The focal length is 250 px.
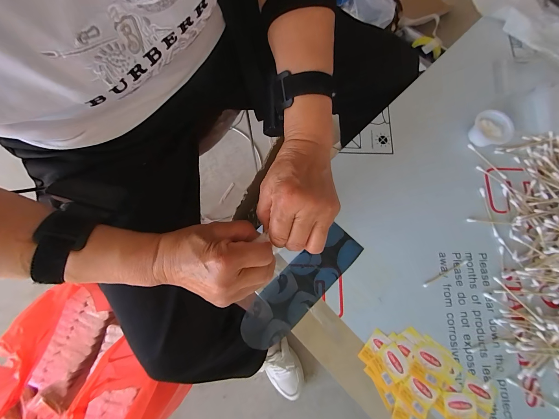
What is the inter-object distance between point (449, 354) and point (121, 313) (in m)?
0.425

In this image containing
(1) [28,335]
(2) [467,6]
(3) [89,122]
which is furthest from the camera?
(2) [467,6]

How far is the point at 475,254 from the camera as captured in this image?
343 millimetres

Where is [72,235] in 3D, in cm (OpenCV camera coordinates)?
(-17.6, 2.2, 21.1)

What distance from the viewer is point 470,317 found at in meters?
0.326

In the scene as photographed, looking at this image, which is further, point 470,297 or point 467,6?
point 467,6

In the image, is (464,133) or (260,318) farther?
(464,133)

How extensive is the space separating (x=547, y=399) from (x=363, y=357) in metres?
0.227

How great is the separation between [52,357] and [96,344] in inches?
3.29

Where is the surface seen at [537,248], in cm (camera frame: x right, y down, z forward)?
(34.9, 5.2, 33.5)

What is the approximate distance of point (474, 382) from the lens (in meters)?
0.308

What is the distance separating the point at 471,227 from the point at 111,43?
44.7cm

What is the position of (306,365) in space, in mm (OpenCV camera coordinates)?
(78, 448, 709)

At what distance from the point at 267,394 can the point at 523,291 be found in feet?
2.174

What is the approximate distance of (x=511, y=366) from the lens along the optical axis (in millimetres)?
313

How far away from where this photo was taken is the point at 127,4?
0.485 ft

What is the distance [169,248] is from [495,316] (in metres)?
0.409

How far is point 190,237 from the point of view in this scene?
0.230 metres

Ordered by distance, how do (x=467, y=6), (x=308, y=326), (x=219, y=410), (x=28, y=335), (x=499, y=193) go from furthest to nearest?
(x=467, y=6), (x=219, y=410), (x=28, y=335), (x=499, y=193), (x=308, y=326)

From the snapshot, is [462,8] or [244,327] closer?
[244,327]

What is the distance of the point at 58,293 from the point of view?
53.7 centimetres

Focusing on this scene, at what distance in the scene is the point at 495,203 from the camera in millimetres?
360

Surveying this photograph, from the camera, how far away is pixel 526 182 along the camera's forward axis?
363 millimetres
